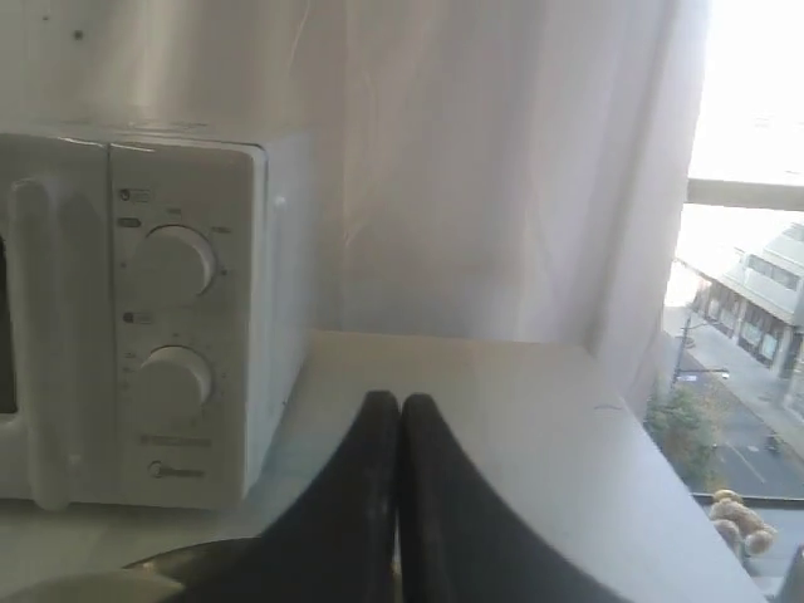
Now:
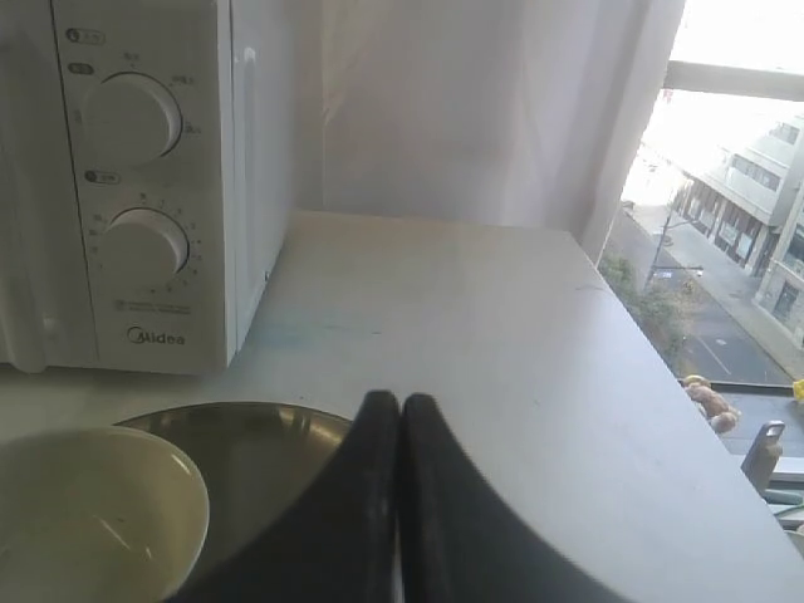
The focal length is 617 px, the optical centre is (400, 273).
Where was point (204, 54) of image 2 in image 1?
[240, 207]
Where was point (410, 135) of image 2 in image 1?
[423, 255]
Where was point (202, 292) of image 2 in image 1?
[226, 425]
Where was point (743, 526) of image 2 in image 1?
out of view
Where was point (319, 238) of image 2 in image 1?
[336, 357]
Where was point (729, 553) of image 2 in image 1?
out of view
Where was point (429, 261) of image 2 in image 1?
[445, 382]
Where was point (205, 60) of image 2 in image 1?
[241, 212]
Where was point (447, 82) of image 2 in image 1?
[459, 207]
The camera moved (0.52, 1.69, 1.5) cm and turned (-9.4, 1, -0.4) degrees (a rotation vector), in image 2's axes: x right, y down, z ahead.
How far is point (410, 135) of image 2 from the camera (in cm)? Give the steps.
In image 1: (423, 255)
Lens distortion: small
With the camera's turn undone = (423, 255) rotated by (9.4, -1, 0.4) degrees = (413, 152)
Parallax in y = 152 - 135 = 17 px
Pixels from centre = 152 - 273 = -121 px
Depth = (focal length * move down - pixels from centre * move ahead) / parallax = (617 * 1.69 - (-121) * 1.5) / 17 = (1042.73 - (-181.5)) / 17 = 1224.23 / 17 = 72.0 cm
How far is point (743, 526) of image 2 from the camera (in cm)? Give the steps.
In image 1: out of view, so can't triangulate
Depth: about 31.4 cm
